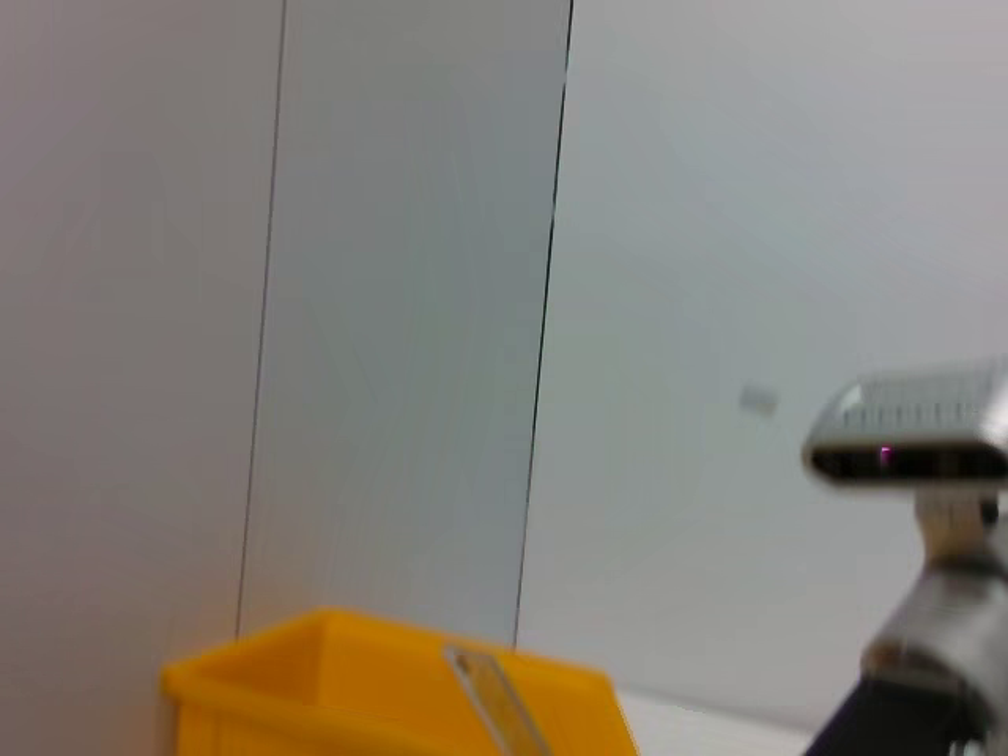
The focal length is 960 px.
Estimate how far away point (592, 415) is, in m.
0.858
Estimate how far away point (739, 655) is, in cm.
81.7
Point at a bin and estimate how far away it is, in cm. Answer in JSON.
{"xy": [394, 693], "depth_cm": 56.0}
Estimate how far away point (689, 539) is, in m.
0.830
